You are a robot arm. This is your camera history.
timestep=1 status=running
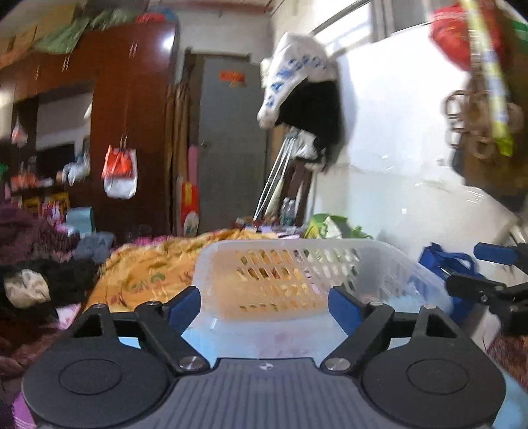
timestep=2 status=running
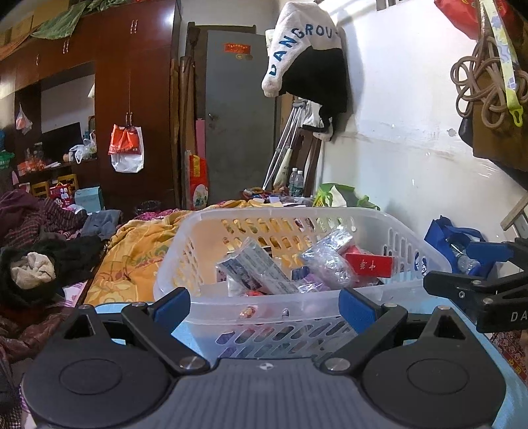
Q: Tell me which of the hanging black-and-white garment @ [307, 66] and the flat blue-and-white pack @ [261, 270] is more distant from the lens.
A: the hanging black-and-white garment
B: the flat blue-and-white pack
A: A
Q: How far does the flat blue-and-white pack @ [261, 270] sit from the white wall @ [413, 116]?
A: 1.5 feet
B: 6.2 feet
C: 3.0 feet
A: C
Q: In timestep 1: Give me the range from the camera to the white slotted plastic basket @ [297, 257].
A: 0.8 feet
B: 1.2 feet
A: B
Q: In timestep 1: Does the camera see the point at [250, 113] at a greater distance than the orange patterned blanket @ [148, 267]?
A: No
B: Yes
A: B
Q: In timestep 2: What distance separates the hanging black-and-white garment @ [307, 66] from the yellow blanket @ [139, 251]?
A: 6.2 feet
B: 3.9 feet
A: B
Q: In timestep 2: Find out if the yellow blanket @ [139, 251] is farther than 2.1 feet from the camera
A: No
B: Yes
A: B
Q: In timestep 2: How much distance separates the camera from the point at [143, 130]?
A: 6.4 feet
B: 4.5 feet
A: A
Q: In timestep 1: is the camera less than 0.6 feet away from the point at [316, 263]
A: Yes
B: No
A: B
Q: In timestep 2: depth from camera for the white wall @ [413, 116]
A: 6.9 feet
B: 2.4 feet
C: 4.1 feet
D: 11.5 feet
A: B
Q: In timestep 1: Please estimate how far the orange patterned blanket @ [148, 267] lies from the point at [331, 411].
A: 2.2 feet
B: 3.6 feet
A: B
